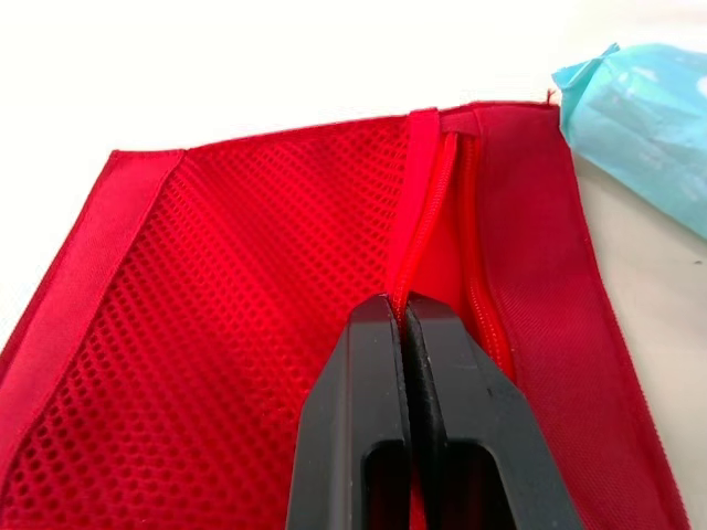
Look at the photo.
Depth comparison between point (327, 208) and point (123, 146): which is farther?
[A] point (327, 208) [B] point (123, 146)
B

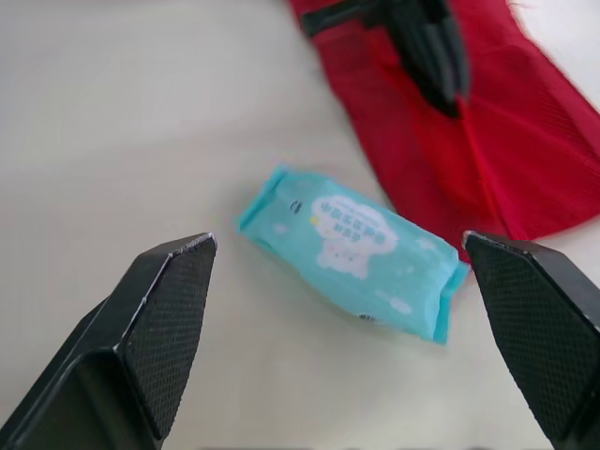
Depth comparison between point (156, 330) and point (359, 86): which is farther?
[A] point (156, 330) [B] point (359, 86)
B

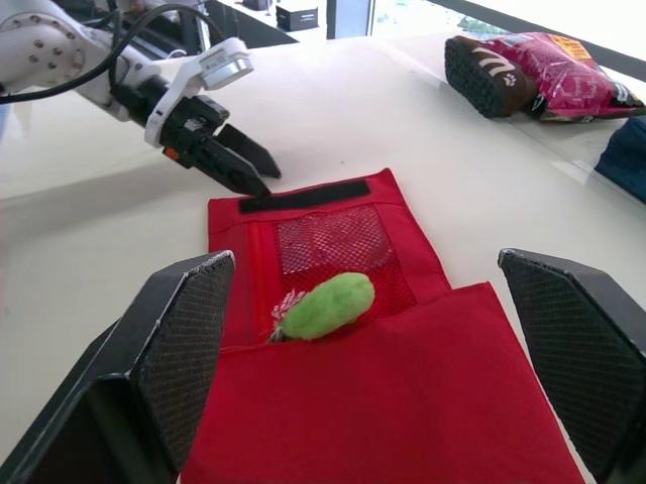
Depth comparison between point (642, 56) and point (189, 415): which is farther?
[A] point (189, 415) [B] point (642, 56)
B

